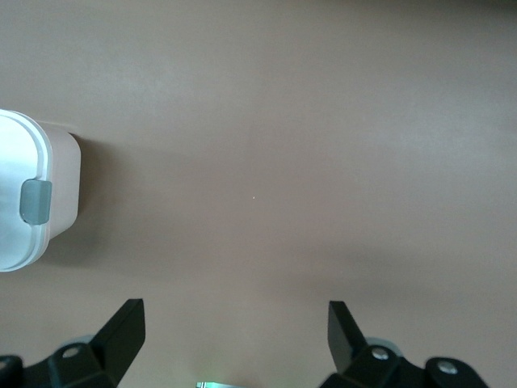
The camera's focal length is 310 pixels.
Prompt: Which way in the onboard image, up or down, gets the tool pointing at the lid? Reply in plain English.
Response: In image space, the end effector points at the lid after moving up.

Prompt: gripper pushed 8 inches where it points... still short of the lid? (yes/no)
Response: yes

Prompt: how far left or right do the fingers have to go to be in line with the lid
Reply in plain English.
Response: The horizontal offset in the image from the tool tip to the lid is 12.6 inches to the left.

